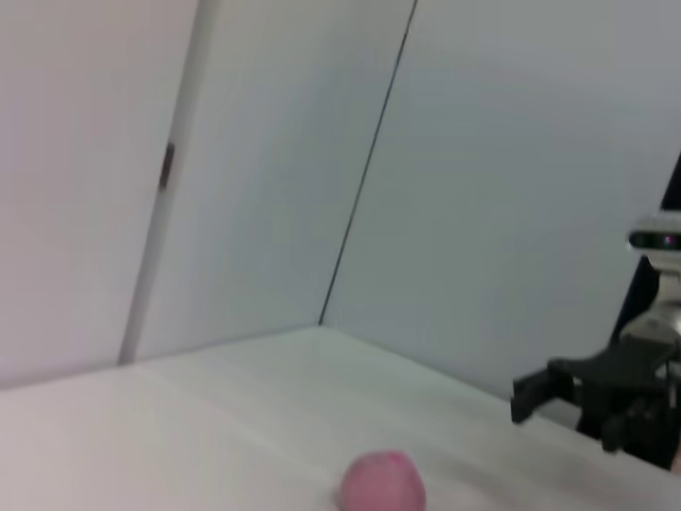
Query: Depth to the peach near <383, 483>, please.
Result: 46.8 centimetres
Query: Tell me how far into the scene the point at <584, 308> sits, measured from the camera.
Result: 83.5 centimetres
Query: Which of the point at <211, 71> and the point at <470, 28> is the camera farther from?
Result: the point at <470, 28>
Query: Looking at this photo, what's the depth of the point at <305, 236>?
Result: 86.0 centimetres
